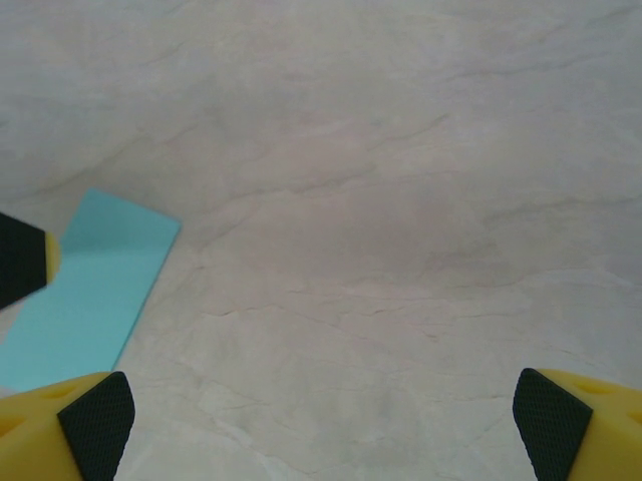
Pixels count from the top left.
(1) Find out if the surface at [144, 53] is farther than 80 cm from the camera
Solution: No.
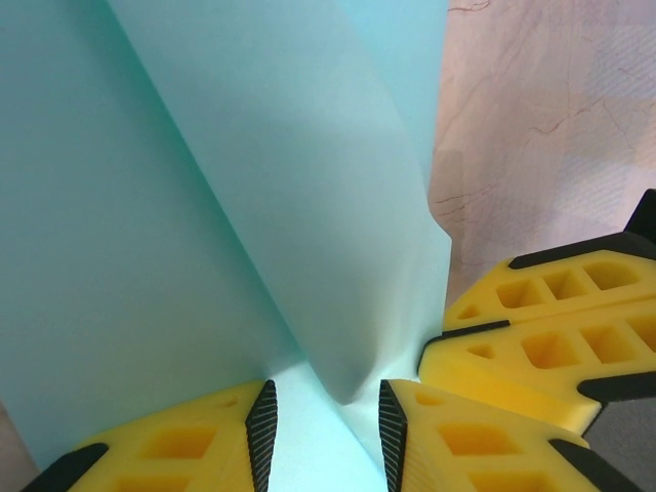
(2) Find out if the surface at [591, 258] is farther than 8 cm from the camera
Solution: Yes.
